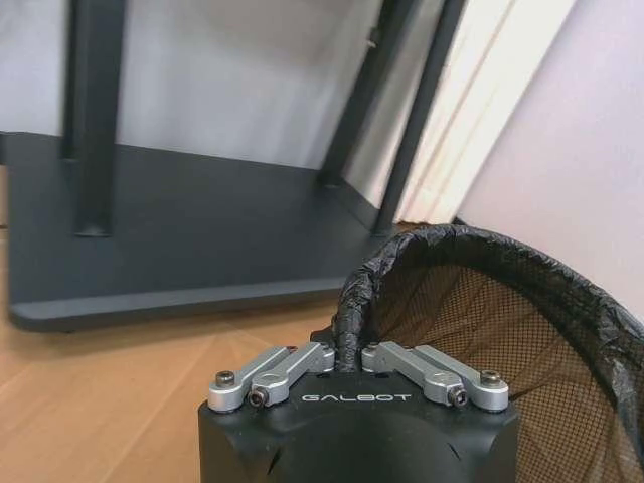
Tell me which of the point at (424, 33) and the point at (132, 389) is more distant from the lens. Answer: the point at (424, 33)
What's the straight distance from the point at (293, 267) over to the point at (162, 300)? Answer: about 21.1 centimetres
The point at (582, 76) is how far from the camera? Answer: about 95.0 centimetres
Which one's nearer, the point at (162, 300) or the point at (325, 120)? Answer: the point at (162, 300)
